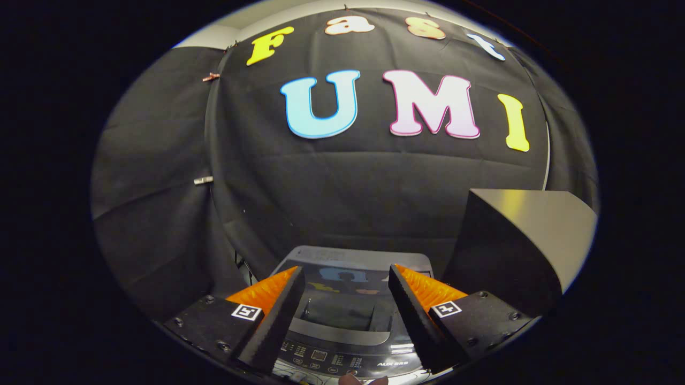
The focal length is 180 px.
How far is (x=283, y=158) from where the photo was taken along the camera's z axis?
67.2 centimetres

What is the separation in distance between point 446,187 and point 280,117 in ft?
2.41

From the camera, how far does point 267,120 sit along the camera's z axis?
62.8cm

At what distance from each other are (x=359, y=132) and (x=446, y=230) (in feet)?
1.83

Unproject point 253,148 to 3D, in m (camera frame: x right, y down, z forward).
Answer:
(-0.423, -0.265, 0.681)

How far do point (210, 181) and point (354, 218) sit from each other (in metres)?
0.77

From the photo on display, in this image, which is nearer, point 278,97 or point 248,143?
point 278,97

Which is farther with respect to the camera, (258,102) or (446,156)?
(258,102)

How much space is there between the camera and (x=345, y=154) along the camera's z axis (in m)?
0.62

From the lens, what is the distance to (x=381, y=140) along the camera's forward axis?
583 mm

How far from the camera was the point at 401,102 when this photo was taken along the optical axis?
20.42 inches

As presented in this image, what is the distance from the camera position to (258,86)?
579 millimetres

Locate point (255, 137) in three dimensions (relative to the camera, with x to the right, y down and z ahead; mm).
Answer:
(-412, -321, 662)

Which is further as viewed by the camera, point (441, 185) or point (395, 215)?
point (395, 215)

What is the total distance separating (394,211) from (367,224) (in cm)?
12.4

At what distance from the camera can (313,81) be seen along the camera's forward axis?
0.54 metres

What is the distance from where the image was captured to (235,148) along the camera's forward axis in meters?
0.70

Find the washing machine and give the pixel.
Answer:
(348, 315)

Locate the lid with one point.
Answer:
(353, 283)

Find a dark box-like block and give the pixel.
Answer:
(514,246)
